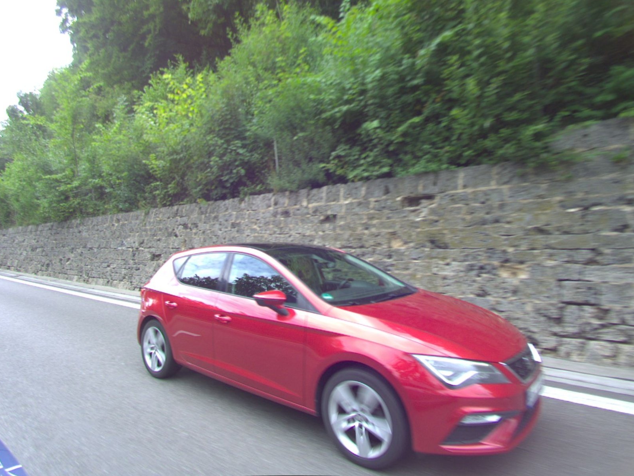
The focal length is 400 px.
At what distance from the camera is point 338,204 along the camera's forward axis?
7245 mm

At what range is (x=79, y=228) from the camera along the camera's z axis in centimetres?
1522

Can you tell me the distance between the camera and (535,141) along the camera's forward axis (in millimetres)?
5245

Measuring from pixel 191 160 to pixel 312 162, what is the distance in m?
5.33

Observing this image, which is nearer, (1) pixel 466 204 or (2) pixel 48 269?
(1) pixel 466 204

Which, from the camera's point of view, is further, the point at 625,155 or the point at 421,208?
the point at 421,208

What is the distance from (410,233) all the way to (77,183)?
14.2 m

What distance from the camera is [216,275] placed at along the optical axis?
5442 millimetres

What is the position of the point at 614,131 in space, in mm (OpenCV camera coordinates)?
(3582, -1242, 4980)

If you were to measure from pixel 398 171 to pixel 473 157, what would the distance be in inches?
49.4

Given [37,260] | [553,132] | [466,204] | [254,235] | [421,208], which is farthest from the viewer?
[37,260]

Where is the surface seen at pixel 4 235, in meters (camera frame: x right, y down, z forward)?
(-19.37, -0.16, 23.44)

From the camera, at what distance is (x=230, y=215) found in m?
9.18

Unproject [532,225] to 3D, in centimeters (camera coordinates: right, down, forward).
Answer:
(276, -16, 525)

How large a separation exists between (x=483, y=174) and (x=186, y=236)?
7287 mm

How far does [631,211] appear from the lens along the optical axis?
4.70m

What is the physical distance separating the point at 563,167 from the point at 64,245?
1739cm

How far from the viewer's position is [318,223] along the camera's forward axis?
7460mm

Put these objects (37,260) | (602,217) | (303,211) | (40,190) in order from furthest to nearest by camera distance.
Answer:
(40,190), (37,260), (303,211), (602,217)

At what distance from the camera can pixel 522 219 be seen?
17.5 ft

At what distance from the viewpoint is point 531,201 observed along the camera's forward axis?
17.5ft

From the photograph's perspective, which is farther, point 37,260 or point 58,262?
point 37,260

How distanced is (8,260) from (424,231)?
24.4m
